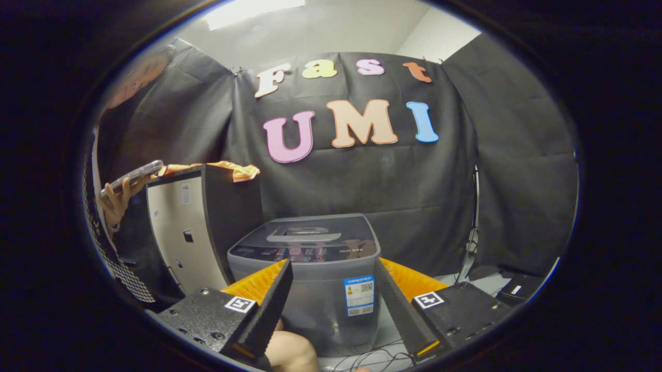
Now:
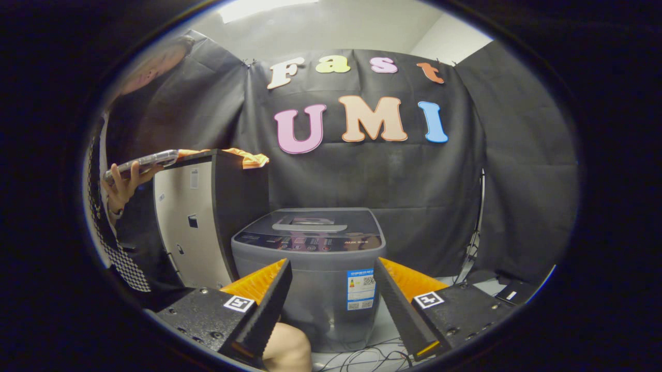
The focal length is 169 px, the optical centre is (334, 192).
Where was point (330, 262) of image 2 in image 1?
[327, 271]
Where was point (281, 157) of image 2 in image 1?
[272, 166]
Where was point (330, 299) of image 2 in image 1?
[331, 306]
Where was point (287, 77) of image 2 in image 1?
[274, 85]
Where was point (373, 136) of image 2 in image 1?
[363, 140]
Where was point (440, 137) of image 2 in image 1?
[431, 137]
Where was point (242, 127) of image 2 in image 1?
[232, 138]
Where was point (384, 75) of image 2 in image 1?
[371, 77]
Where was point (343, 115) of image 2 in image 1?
[331, 121]
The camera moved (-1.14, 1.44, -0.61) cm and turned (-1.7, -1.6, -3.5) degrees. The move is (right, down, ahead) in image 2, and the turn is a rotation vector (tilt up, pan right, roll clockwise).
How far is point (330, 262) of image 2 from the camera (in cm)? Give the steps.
Same point in image 1: (327, 271)
Lens distortion: too large to triangulate
Estimated depth ≈ 37.0 cm
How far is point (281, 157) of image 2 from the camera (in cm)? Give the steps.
Same point in image 1: (272, 166)
Lens distortion: too large to triangulate
Estimated depth ≈ 90.1 cm
